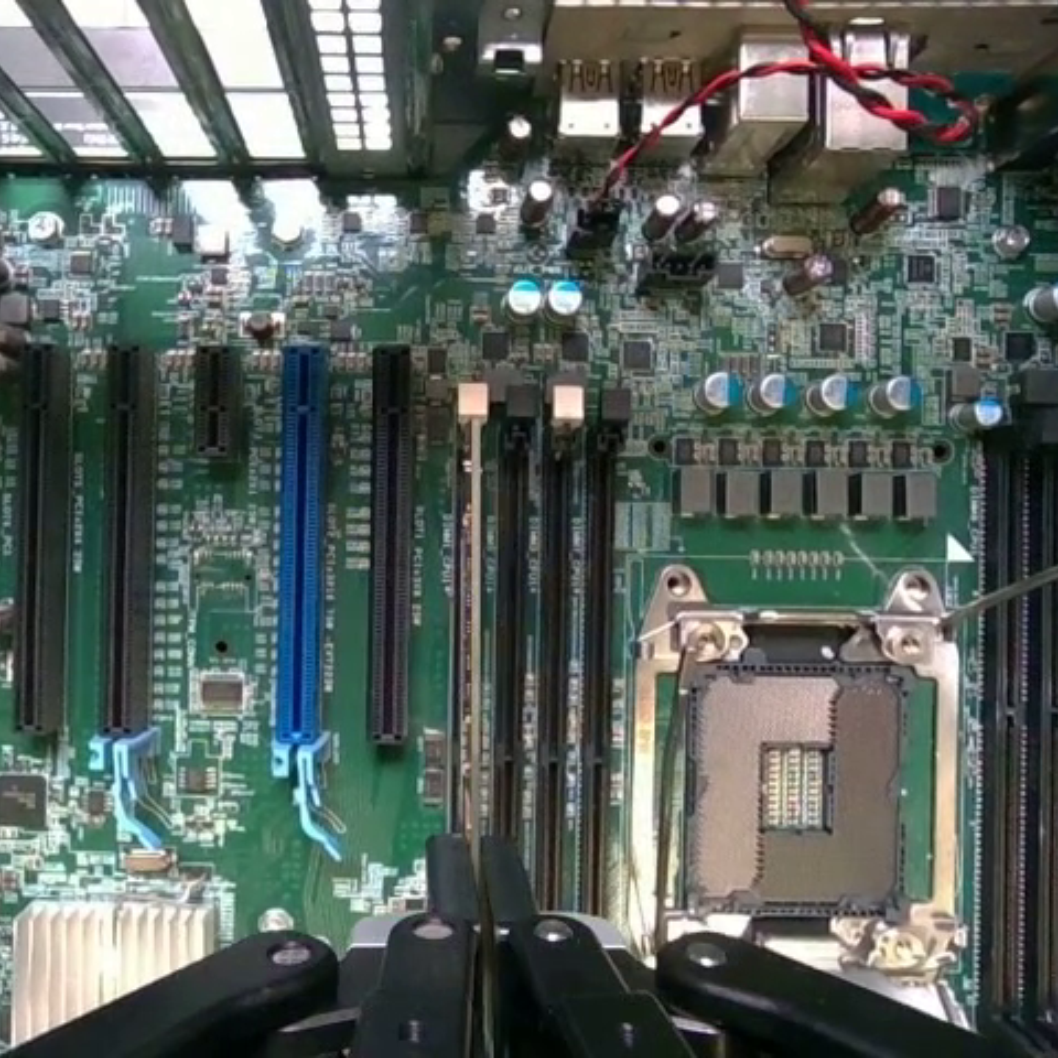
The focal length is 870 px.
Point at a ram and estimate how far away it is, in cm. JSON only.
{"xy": [474, 616], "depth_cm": 19.8}
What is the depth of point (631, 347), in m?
0.205
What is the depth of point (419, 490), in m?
0.206
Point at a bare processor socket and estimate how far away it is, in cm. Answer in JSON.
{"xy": [794, 783], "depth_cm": 20.2}
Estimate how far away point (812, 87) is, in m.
0.179
